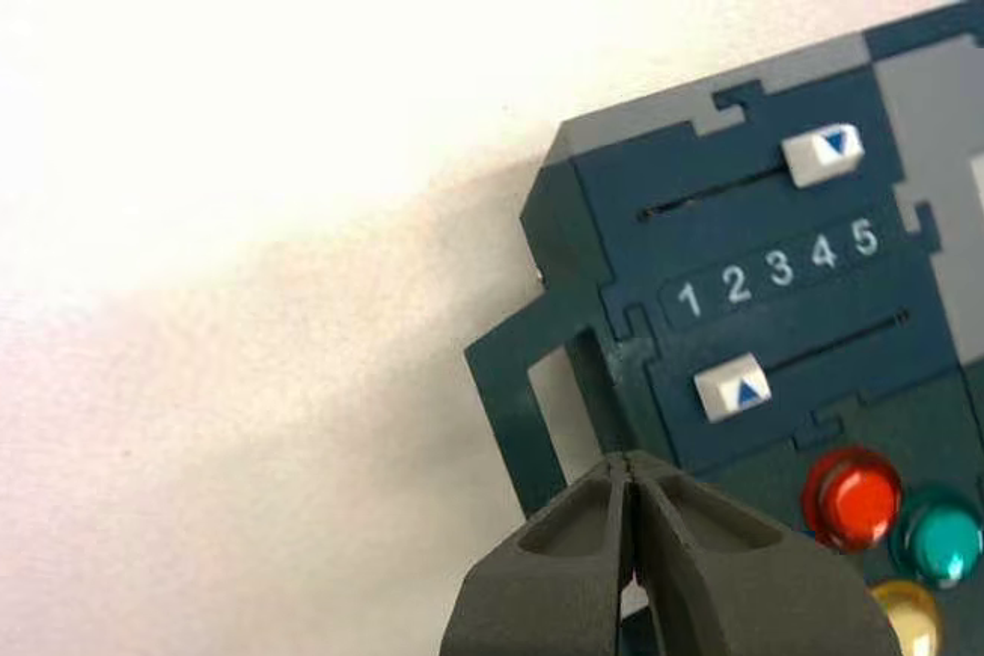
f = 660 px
Let's figure out how wide the twin slider is. A rough figure will do.
=> approx. 15 millimeters
The twin slider — how long is it? A rough figure will do.
=> approx. 21 millimeters
